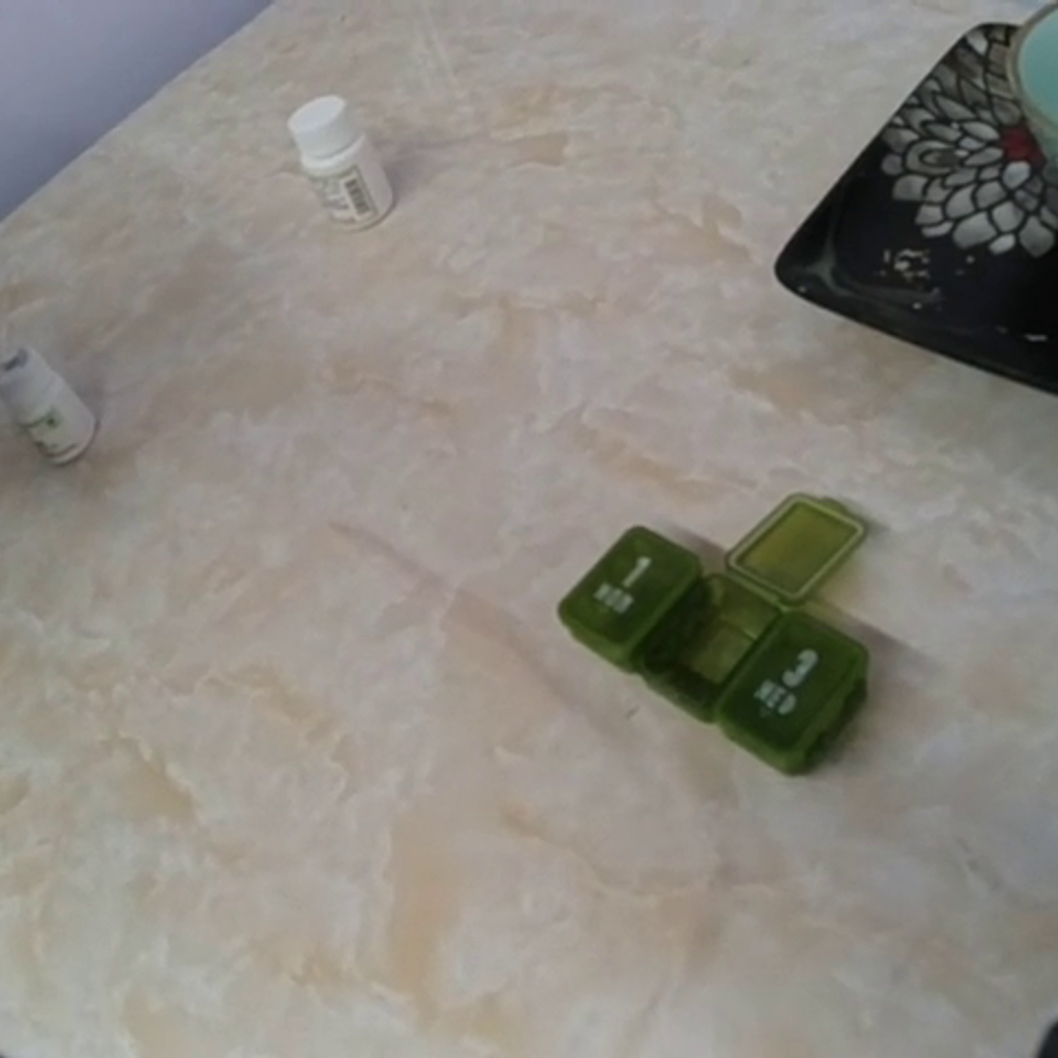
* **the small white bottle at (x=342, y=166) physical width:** 32 mm
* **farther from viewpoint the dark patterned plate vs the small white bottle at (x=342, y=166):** The small white bottle
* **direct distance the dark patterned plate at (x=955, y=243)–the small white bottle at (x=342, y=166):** 272 mm
